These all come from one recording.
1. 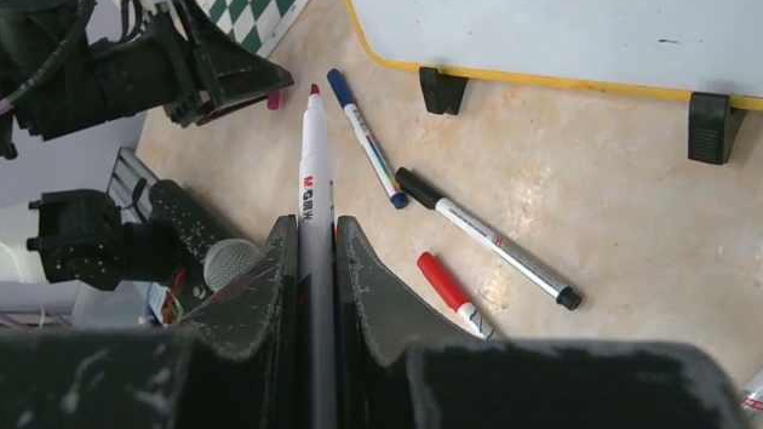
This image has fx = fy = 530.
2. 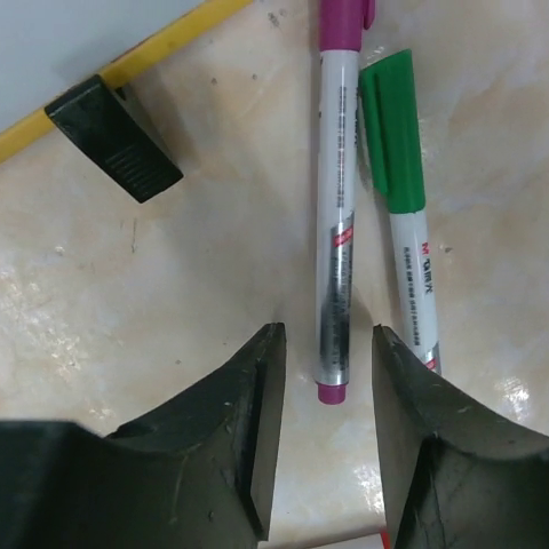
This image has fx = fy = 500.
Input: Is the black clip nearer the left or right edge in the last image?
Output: Left
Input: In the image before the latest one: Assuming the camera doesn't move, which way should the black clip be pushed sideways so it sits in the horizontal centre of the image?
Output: Left
